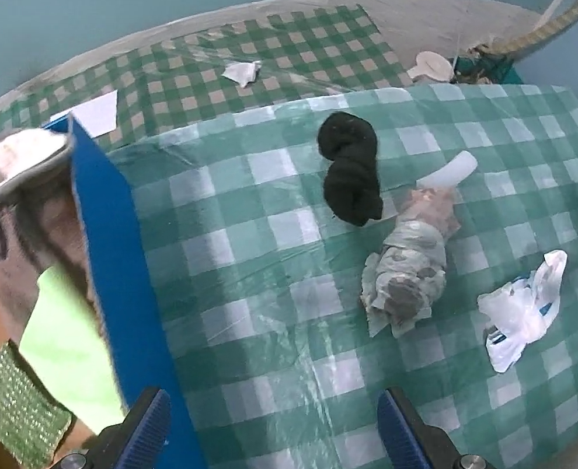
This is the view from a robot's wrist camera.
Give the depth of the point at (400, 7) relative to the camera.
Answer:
Its depth is about 83.9 cm.
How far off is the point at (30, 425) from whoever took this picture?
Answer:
Maybe 20.7 cm.
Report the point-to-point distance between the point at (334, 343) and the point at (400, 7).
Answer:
Just about 98.6 cm.
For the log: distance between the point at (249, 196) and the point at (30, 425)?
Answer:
About 26.9 cm, straight-line.
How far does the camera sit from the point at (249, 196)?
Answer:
That's 28.8 cm.
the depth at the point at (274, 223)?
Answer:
Roughly 28.2 cm.
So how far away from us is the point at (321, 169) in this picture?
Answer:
I'd say 29.9 cm.
